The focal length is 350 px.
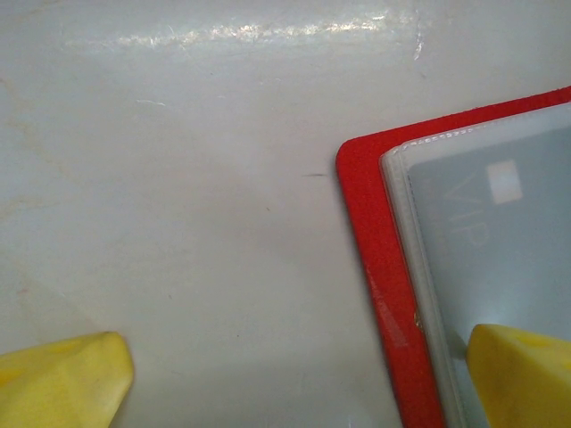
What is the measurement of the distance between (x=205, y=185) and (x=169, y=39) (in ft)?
0.136

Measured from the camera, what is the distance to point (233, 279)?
3.77 inches

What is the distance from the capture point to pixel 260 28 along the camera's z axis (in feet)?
0.325

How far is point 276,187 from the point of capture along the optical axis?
0.098m

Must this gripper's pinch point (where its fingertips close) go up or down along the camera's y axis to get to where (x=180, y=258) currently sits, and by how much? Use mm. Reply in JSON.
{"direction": "up", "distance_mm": 23}

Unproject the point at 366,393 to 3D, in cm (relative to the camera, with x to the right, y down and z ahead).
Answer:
(2.3, 5.1, 9.9)

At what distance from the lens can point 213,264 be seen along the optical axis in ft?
0.312

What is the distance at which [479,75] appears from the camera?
10.6 centimetres

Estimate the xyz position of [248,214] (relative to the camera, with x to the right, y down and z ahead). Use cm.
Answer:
(-1.0, 0.0, 9.7)

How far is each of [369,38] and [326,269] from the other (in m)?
0.069

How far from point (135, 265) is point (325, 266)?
0.051 meters

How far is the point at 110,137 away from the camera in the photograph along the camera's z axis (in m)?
0.093

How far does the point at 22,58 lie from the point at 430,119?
11.4 centimetres

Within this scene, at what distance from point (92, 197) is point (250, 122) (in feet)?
0.153

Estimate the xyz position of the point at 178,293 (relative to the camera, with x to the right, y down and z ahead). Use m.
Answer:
(-0.029, 0.022, 0.094)

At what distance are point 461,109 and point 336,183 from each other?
0.149 ft

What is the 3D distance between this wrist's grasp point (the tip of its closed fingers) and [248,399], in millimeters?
20

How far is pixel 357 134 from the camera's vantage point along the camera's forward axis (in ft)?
0.332

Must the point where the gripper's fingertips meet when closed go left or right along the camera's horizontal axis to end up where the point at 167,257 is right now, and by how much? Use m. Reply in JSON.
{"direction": "left", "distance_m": 0.033}

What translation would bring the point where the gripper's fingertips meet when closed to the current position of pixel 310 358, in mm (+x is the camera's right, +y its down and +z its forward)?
(5, 6, 4)

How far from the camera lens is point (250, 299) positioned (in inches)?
3.78

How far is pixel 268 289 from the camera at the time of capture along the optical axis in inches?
3.80
